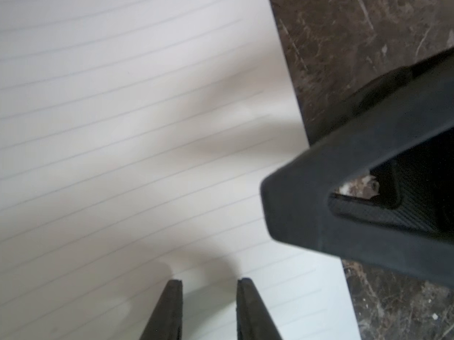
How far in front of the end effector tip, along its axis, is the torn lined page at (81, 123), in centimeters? 2.4
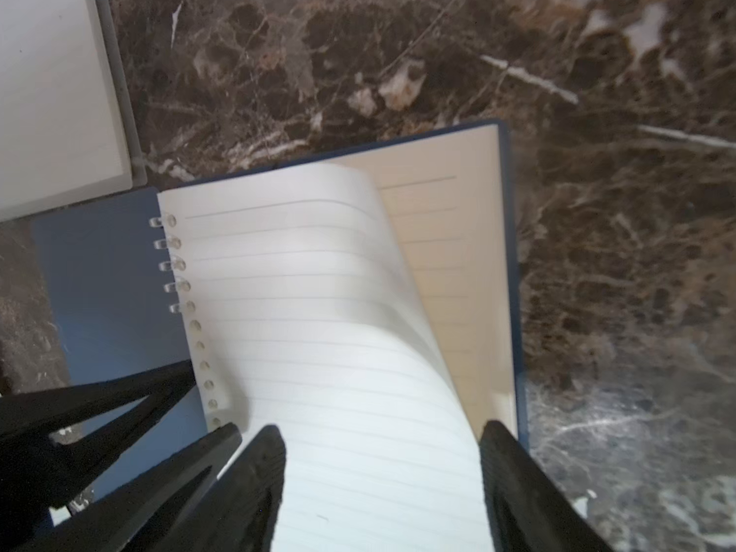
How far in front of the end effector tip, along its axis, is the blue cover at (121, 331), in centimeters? 9.6
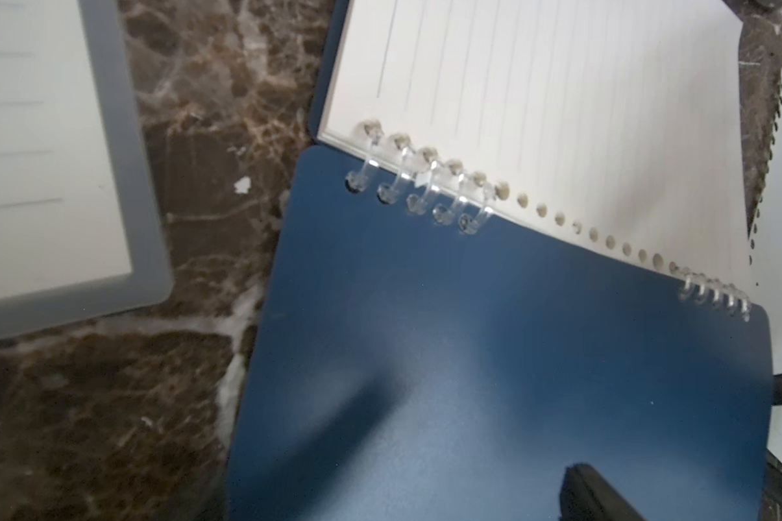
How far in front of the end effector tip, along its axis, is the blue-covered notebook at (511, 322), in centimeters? 5.2
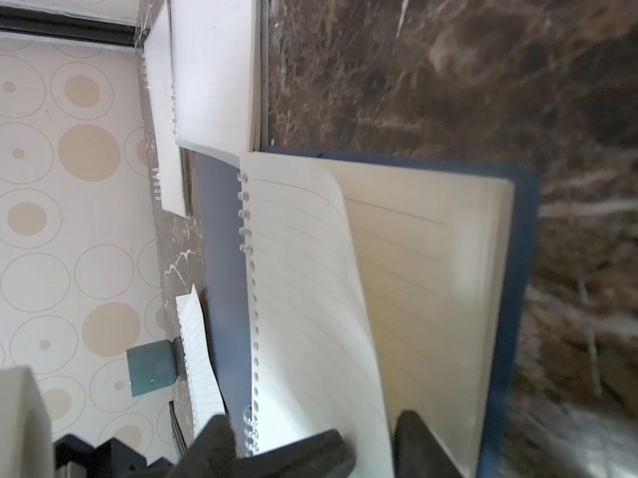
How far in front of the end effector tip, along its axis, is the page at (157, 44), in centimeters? 39.0
